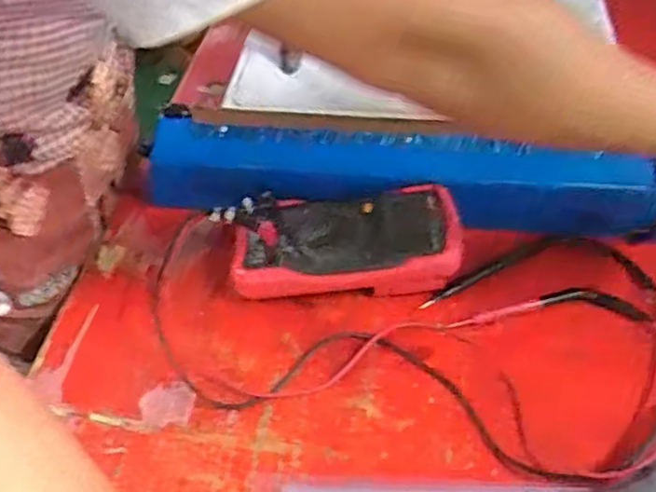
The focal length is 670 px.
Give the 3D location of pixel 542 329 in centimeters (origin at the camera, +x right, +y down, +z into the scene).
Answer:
(18.3, 7.1, 57.0)

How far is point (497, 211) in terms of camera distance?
0.639 metres

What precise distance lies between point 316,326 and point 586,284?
243 mm

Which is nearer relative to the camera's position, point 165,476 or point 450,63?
point 450,63

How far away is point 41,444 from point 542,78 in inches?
11.41

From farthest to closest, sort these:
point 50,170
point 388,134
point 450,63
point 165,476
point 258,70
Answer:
point 258,70, point 388,134, point 50,170, point 165,476, point 450,63

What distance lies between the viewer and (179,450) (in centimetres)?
50.2

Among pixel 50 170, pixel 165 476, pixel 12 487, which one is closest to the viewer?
pixel 12 487

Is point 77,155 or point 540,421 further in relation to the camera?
point 77,155

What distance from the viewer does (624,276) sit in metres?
0.594

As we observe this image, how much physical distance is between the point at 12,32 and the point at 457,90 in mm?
306

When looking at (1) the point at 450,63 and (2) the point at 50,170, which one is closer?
(1) the point at 450,63

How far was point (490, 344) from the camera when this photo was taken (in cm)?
56.0

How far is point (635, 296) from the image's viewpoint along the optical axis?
581mm

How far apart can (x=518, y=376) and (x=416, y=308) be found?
10.1 cm

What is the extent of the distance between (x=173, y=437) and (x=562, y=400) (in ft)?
0.995

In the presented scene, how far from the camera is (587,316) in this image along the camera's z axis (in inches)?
22.76

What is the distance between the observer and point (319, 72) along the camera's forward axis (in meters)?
0.708

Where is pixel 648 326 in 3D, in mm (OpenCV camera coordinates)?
(273, 69, 567)

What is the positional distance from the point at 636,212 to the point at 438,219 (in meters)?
0.190

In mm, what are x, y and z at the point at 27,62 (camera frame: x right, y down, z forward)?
(-216, -132, 487)

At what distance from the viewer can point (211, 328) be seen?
0.580m

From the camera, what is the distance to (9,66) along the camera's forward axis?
0.478 metres
